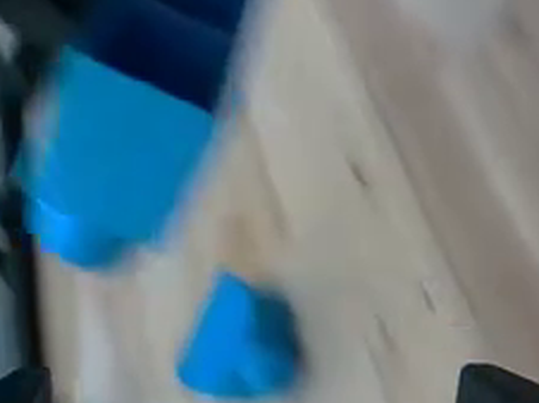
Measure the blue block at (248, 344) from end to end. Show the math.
Actual size ~ 5.8 cm
Edges: (228, 396), (270, 292)
Apparent size = sqrt((270 - 228)**2 + (396 - 292)**2) = 112 px
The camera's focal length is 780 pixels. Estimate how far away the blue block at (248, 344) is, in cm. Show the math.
Distance from the camera = focal length * actual size / apparent size = 780 * 5.8 / 112 = 40.4 cm
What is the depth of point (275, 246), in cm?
43.1
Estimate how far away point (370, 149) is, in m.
0.395
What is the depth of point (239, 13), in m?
0.204
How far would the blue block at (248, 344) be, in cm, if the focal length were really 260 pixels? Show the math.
Distance from the camera = focal length * actual size / apparent size = 260 * 5.8 / 112 = 13.5 cm
